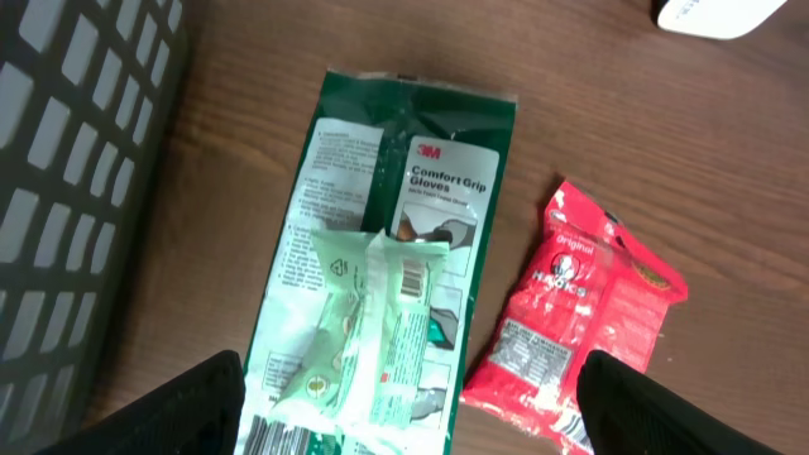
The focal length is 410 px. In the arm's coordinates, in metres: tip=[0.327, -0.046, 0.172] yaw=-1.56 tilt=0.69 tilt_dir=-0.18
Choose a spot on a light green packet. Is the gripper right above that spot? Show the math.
Light green packet: pixel (349, 393)
Going straight down, the gripper lands at: (367, 343)
Offset right in the picture: about -0.009 m
Offset up in the picture: about -0.026 m
Picture right, in the arm's axes = (cos(yaw), sin(yaw)) = (cos(-1.56), sin(-1.56)) = (0.011, -1.000)
Picture up, in the arm's axes = (-sin(yaw), cos(yaw)) = (1.000, 0.011)
Move = offset right * picture right + offset up * picture up = -0.009 * (0.011, -1.000) + (-0.026) * (1.000, 0.011) = (-0.026, 0.009) m
Goal = tip + move = (0.327, -0.046) + (-0.026, 0.009) = (0.301, -0.037) m
Length of the move = sqrt((-0.026)^2 + 0.009^2) = 0.028 m
Lined up (within 0.02 m)? 0.028 >= 0.02, so no
